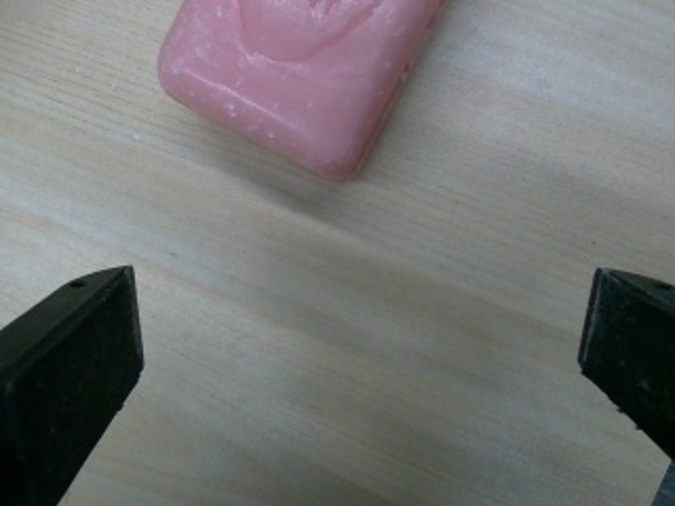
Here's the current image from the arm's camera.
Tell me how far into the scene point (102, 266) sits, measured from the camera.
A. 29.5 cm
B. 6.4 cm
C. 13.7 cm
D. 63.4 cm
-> C
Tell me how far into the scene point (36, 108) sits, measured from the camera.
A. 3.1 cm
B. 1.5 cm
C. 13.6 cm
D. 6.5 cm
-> C
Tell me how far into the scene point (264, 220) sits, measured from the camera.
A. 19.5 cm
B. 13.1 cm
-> B
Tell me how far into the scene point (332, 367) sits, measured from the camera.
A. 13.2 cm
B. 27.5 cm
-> A
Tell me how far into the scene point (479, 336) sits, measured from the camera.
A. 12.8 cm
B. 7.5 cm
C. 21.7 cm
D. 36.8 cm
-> A
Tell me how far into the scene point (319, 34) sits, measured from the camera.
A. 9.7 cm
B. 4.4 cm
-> A
